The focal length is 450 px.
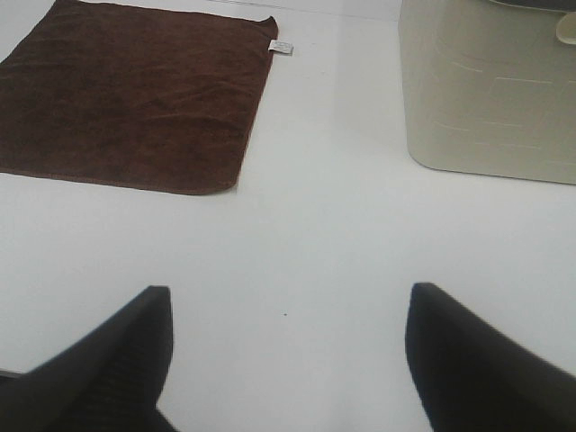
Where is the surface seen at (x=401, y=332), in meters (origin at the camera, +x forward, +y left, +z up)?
(0.363, -0.091, -0.106)

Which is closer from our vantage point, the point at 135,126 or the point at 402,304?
the point at 402,304

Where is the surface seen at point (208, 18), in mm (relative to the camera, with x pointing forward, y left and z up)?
(650, 115, 261)

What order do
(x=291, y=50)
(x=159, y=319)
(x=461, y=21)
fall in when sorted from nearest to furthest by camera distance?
(x=159, y=319)
(x=461, y=21)
(x=291, y=50)

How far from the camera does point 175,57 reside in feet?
1.935

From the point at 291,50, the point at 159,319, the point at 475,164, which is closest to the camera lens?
the point at 159,319

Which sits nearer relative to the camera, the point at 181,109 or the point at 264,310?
the point at 264,310

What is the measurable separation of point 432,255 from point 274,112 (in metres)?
0.246

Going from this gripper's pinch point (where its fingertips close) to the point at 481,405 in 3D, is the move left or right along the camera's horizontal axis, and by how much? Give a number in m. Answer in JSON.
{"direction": "right", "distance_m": 0.035}

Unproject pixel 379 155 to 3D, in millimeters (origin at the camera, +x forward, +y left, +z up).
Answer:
(493, -100, 50)

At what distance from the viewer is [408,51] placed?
0.529 m

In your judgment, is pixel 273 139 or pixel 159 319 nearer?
pixel 159 319

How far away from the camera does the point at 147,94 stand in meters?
0.539

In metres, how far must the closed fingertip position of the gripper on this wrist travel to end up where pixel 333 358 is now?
0.249

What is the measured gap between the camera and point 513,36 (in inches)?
13.12

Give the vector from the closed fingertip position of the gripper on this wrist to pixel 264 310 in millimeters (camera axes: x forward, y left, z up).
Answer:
(253, 20, -59)

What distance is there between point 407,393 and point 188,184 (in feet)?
0.902

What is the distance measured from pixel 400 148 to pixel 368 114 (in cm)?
6.4

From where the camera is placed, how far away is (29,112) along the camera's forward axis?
51.2cm

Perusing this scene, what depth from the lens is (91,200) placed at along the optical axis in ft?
1.453

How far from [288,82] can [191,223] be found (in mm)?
243

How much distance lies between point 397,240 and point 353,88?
23.2 centimetres

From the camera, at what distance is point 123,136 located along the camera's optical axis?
493 millimetres

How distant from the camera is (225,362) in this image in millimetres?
346

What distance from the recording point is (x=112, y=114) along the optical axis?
1.685ft

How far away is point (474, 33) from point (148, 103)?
0.356 metres

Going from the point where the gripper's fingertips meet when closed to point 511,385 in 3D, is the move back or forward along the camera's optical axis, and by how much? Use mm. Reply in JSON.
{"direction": "back", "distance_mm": 48}
